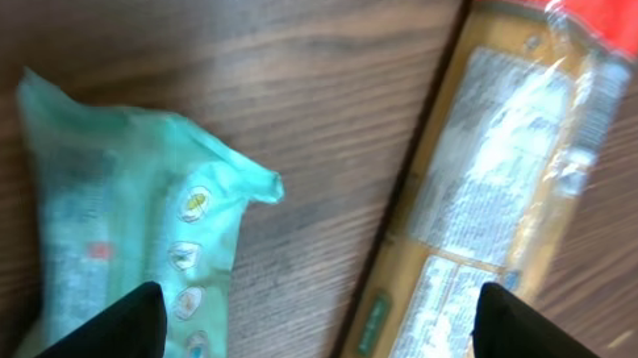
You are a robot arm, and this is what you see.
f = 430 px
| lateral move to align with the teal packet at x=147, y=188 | 5.4 centimetres left |
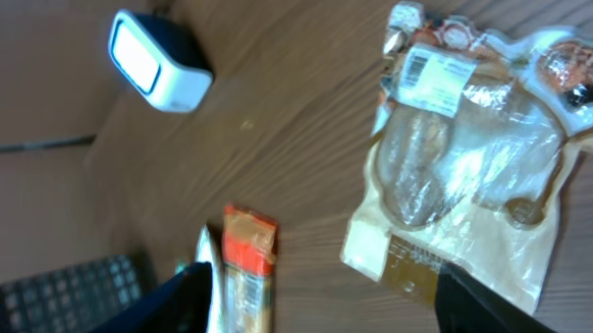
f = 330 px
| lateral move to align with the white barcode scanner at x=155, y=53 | 21.8 centimetres left |
